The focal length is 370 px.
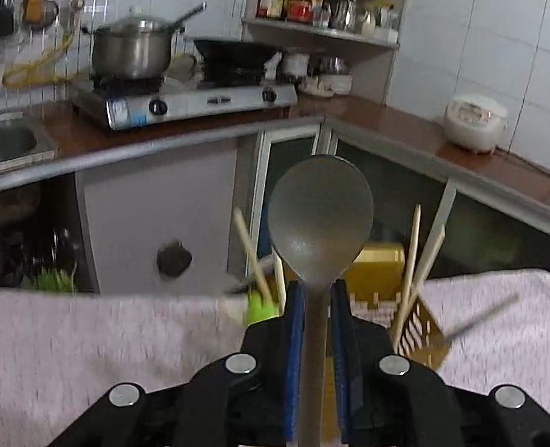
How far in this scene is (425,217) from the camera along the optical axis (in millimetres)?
1213

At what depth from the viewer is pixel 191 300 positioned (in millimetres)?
449

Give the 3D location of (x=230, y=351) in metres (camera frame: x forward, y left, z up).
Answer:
(0.385, 0.049, -0.137)

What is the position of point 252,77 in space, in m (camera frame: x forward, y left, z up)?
(1.262, 0.086, 0.515)

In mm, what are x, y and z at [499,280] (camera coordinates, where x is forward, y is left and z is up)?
(552, -378, -104)

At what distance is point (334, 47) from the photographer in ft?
5.977

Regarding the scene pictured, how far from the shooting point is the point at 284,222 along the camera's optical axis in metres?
0.121

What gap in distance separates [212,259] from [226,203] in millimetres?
226

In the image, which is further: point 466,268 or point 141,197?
point 466,268

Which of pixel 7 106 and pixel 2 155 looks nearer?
pixel 2 155

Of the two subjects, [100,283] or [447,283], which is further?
[100,283]

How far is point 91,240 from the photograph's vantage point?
914mm

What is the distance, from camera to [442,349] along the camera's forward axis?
0.257 meters

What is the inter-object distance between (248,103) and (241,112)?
0.036 m

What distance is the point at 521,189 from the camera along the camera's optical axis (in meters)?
0.970

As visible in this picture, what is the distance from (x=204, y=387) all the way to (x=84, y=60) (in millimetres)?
1402

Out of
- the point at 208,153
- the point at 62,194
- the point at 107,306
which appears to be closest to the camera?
the point at 107,306

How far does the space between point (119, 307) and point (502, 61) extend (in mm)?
1654

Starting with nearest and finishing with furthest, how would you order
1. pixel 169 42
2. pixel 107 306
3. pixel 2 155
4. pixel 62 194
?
pixel 107 306
pixel 2 155
pixel 62 194
pixel 169 42

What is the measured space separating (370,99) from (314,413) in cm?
189.4

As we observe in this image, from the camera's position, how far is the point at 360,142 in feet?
4.205

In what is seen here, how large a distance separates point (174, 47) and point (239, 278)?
95.0 centimetres

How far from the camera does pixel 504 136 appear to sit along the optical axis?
1394 millimetres
